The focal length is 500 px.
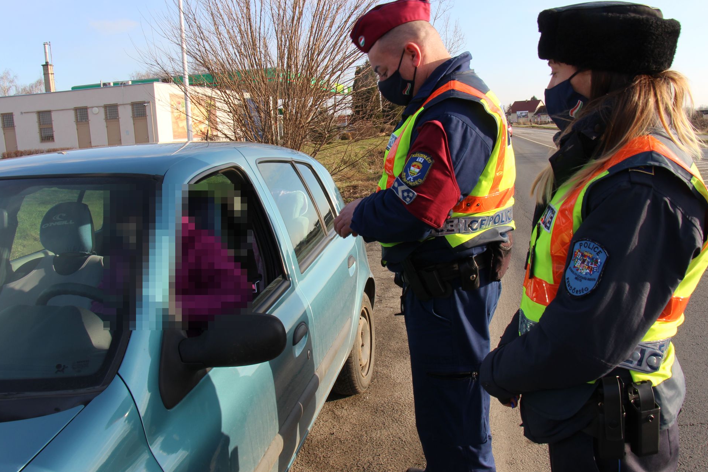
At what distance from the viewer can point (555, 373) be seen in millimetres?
1251

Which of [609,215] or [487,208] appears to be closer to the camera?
[609,215]

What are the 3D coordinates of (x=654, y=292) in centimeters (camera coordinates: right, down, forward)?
(68, 13, 114)

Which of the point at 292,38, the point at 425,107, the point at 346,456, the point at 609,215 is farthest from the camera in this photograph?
the point at 292,38

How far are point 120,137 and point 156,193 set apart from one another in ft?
142

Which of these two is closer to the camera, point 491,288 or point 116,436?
point 116,436

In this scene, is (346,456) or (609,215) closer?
(609,215)

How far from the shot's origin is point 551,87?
1.52m

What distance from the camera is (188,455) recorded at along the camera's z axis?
1.33m

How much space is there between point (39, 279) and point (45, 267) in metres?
0.09

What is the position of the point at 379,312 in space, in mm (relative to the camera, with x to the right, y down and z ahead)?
(252, 747, 4873)

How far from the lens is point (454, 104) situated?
1.97 m

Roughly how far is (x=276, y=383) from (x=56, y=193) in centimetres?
106

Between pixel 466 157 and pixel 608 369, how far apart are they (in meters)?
0.97

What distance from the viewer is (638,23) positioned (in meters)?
1.27

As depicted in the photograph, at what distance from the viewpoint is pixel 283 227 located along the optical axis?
2264mm

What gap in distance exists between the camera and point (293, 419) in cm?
202

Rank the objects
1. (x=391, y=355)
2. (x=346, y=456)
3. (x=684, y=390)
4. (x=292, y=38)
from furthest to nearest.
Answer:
1. (x=292, y=38)
2. (x=391, y=355)
3. (x=346, y=456)
4. (x=684, y=390)

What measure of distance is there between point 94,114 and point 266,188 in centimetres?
4466

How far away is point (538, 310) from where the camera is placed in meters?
1.43

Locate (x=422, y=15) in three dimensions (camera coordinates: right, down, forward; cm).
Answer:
(31, -99, 225)

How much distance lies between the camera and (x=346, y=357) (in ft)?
9.63

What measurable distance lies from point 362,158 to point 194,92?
3374 millimetres
